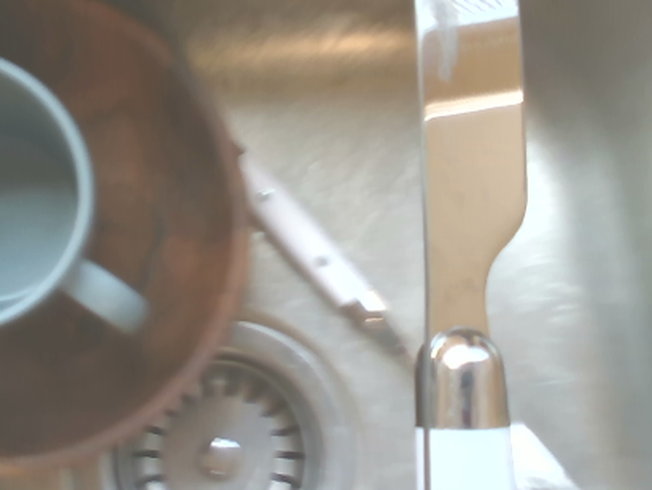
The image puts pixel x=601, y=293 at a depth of 40.7 centimetres.
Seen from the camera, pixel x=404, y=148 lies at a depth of 41.4 centimetres.
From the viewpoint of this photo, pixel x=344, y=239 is 40.6 centimetres away.
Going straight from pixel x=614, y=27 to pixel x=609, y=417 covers 15.6 centimetres.
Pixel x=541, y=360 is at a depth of 40.7 centimetres.
